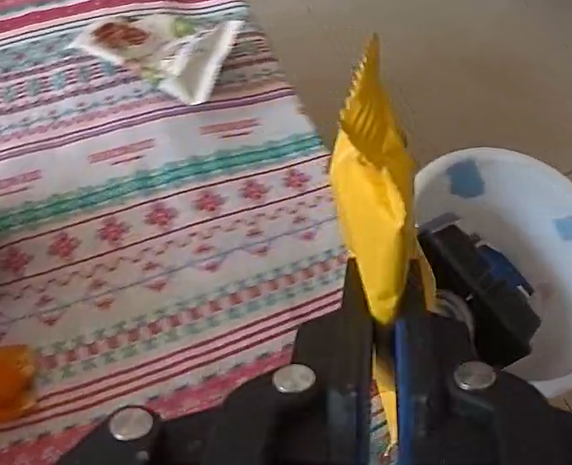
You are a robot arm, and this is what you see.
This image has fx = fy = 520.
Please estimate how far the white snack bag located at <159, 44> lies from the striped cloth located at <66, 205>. ~131 millimetres
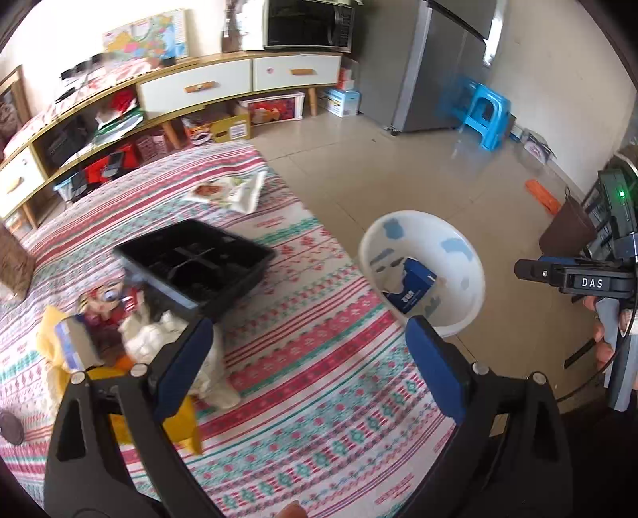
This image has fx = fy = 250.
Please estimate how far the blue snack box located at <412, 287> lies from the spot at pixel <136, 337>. ~401 millimetres
